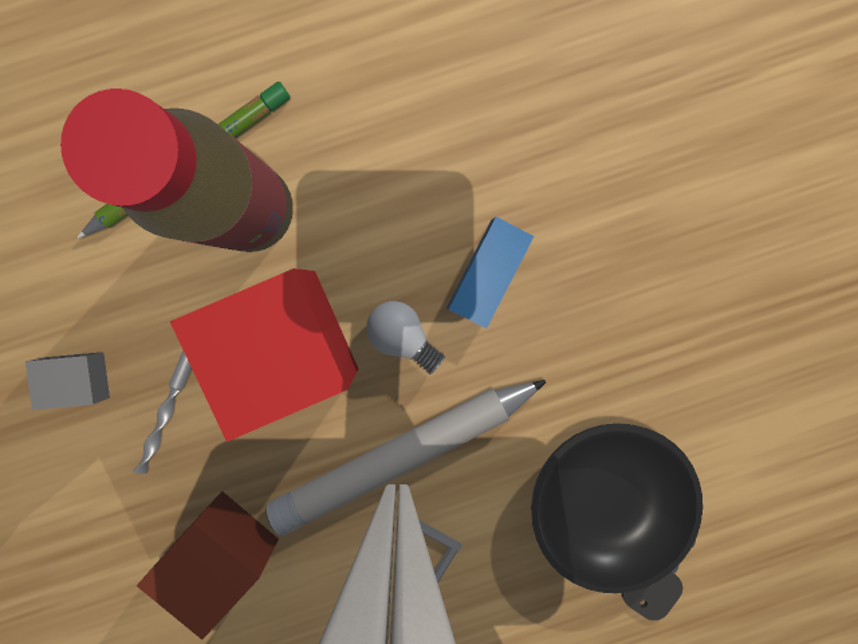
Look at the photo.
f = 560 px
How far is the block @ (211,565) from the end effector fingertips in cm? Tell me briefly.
Straight-line range from the fingertips to the block @ (211,565): 13.9 cm.
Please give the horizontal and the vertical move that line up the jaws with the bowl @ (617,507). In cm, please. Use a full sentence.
To center the bowl @ (617,507) on the tool axis, the gripper moves 10.4 cm to the right and 8.9 cm down.
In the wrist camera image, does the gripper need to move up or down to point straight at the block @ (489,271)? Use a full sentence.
To aim directly at the block @ (489,271), the end effector must shift, in its own camera frame, up.
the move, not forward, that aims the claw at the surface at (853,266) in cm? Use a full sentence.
Aiming the tool tip at the surface at (853,266) without moving forward requires 22.3 cm to the right and 2.5 cm up.
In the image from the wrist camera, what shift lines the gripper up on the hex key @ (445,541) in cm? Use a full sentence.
The end effector points straight at the hex key @ (445,541) after shifting 1.9 cm to the right and 10.3 cm down.
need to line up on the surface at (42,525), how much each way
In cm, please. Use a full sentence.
The end effector points straight at the surface at (42,525) after shifting 17.8 cm to the left and 9.2 cm down.
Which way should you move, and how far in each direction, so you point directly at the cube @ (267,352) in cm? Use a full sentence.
Before approaching the cube @ (267,352), the arm must first move 5.3 cm to the left and 0.8 cm up.
